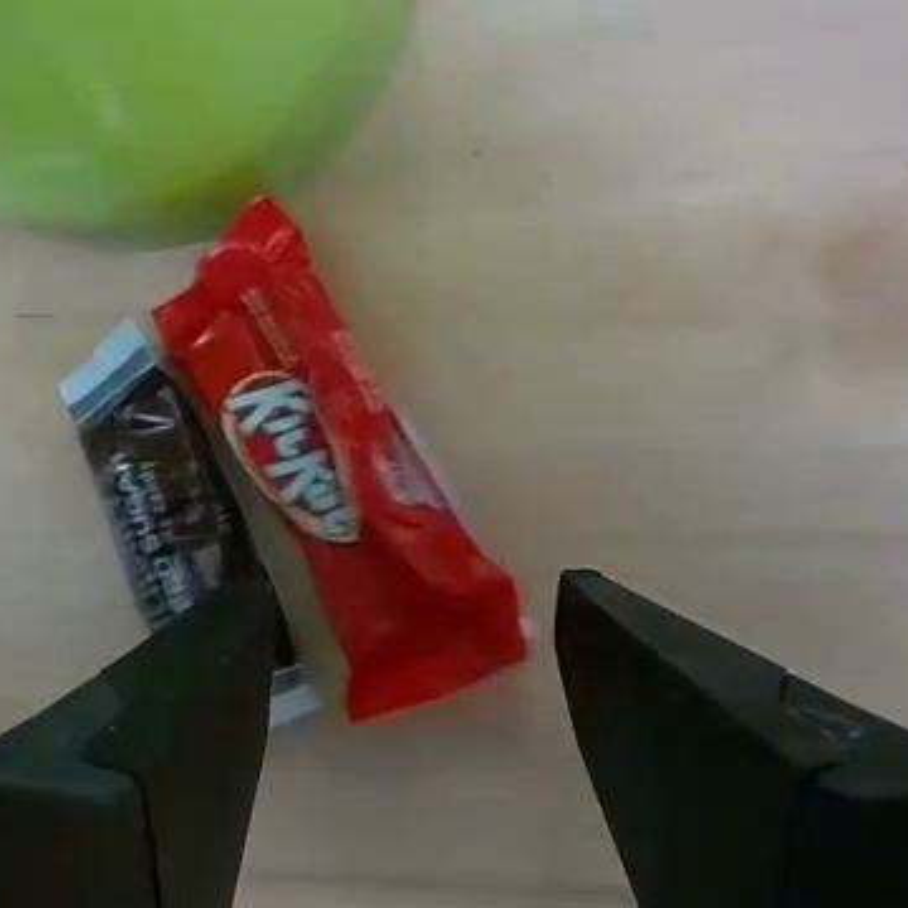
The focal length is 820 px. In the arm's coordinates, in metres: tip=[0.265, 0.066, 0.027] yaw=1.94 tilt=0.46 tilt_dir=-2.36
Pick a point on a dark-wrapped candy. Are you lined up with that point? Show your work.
Dark-wrapped candy: at (160, 505)
Where the gripper would land: (433, 590)
Gap right in the image ≈ -0.053 m
Gap up in the image ≈ 0.014 m
Image right, in the arm's axes = (cos(yaw), sin(yaw)) = (cos(1.94), sin(1.94)) = (-0.361, 0.933)
Image up, in the arm's axes = (-sin(yaw), cos(yaw)) = (-0.933, -0.361)
Move = gap right * image right + gap up * image up = -0.053 * (-0.361, 0.933) + 0.014 * (-0.933, -0.361) = (0.006, -0.055) m
Target = tip + move = (0.265, 0.066) + (0.006, -0.055) = (0.271, 0.011) m
Length of the move = sqrt(0.006^2 + (-0.055)^2) = 0.055 m
Lined up (within 0.02 m)? 0.055 >= 0.02, so no
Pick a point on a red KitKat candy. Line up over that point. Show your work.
Red KitKat candy: at (334, 493)
Where the gripper would land: (433, 590)
Gap right in the image ≈ -0.018 m
Gap up in the image ≈ 0.015 m
Image right, in the arm's axes = (cos(yaw), sin(yaw)) = (cos(1.94), sin(1.94)) = (-0.361, 0.933)
Image up, in the arm's axes = (-sin(yaw), cos(yaw)) = (-0.933, -0.361)
Move = gap right * image right + gap up * image up = -0.018 * (-0.361, 0.933) + 0.015 * (-0.933, -0.361) = (-0.007, -0.022) m
Target = tip + move = (0.265, 0.066) + (-0.007, -0.022) = (0.258, 0.044) m
Length of the move = sqrt((-0.007)^2 + (-0.022)^2) = 0.023 m
Lined up to begin with (within 0.02 m)? 0.023 >= 0.02, so no
